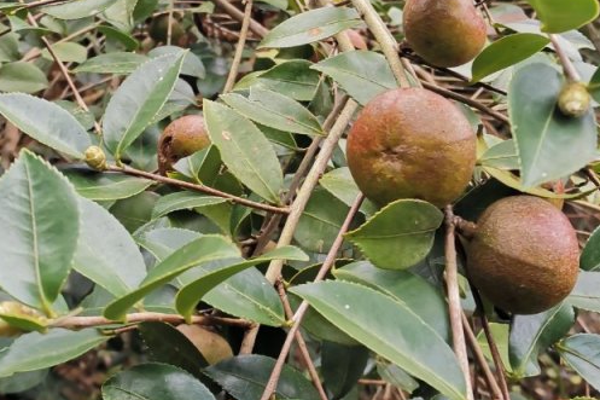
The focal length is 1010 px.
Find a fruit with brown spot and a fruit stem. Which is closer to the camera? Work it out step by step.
Fruit with brown spot: at (412, 148), depth ≈ 26.6 cm
Fruit stem: at (372, 22), depth ≈ 29.4 cm
Depths: 26.6 < 29.4
Answer: fruit with brown spot
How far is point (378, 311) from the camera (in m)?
0.248
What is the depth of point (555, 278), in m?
0.264
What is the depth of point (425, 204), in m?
0.268
